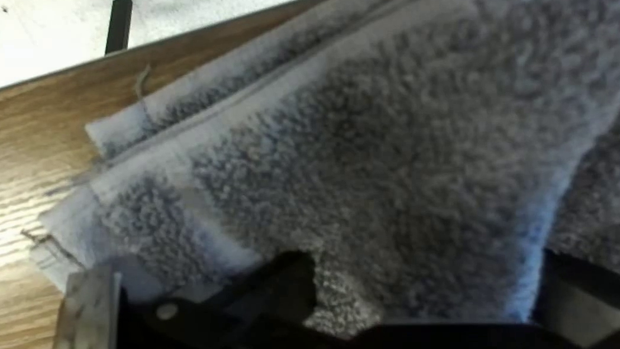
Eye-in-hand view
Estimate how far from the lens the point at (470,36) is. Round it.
10 cm.

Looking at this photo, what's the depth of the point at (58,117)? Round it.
12 cm.

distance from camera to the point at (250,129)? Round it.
11 cm.

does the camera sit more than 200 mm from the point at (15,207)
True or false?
False.

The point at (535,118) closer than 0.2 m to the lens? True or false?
True.

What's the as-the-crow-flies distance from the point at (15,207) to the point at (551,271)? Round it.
15 cm.

